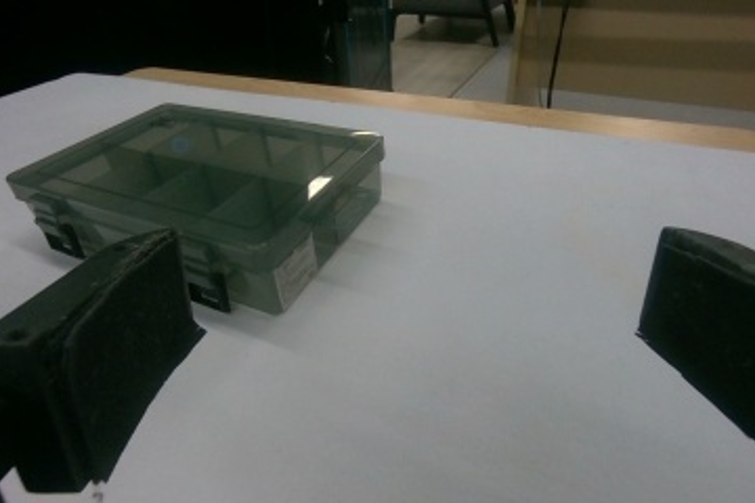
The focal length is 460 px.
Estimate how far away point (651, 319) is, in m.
0.088
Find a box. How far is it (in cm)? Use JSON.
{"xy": [206, 193], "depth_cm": 29.5}
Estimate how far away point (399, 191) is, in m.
0.332
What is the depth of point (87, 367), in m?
0.061
